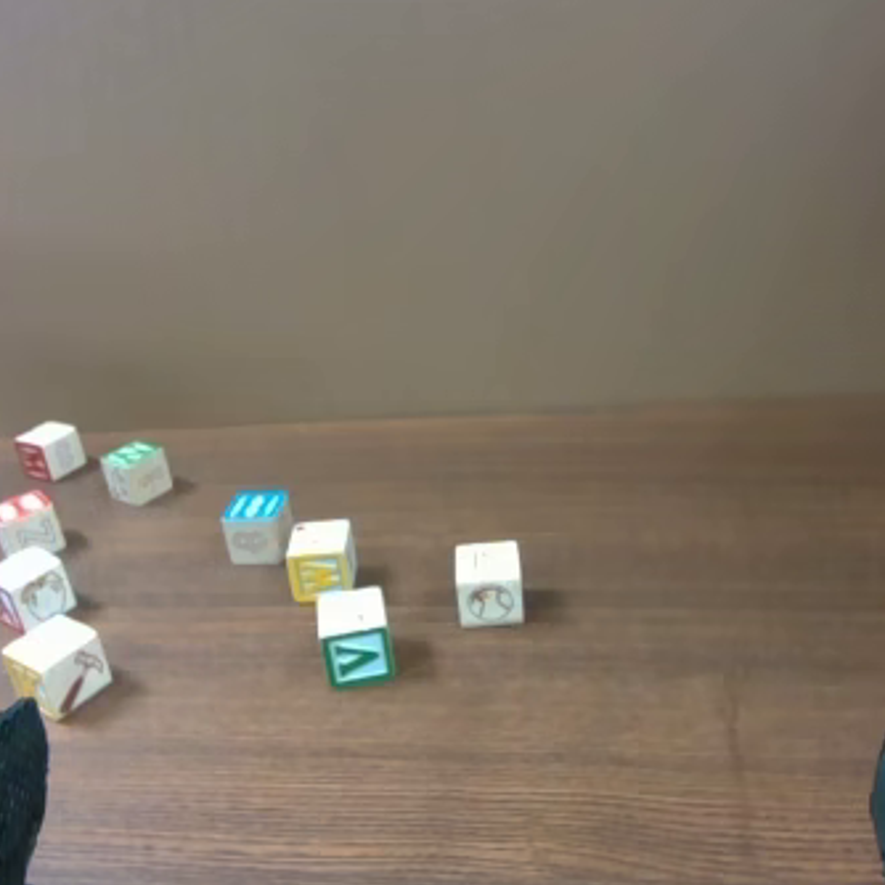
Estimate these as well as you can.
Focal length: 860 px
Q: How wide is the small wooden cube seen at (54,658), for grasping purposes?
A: Best guess: 4.0 centimeters.
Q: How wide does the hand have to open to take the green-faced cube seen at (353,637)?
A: Roughly 2.8 centimeters.
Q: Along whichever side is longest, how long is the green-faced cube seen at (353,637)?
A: Roughly 4.1 centimeters at its longest.
